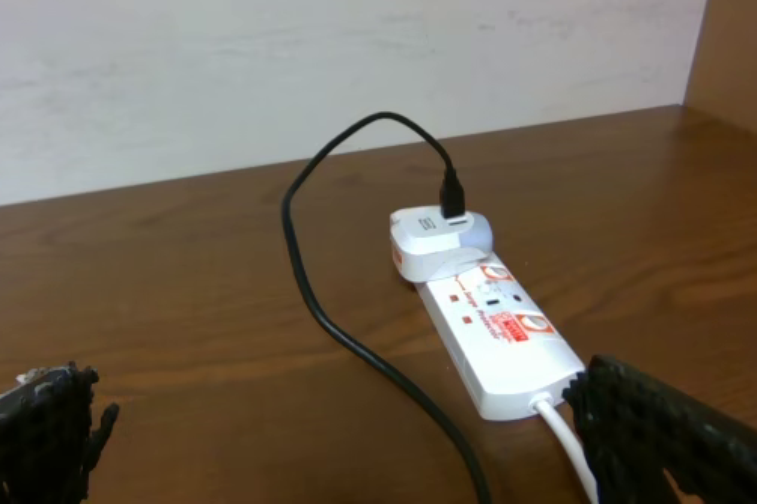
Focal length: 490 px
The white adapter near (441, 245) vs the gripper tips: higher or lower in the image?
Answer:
higher
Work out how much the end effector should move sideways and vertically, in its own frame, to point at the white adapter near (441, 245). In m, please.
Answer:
right 0.08m, down 0.08m
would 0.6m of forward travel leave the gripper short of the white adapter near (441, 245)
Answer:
nope
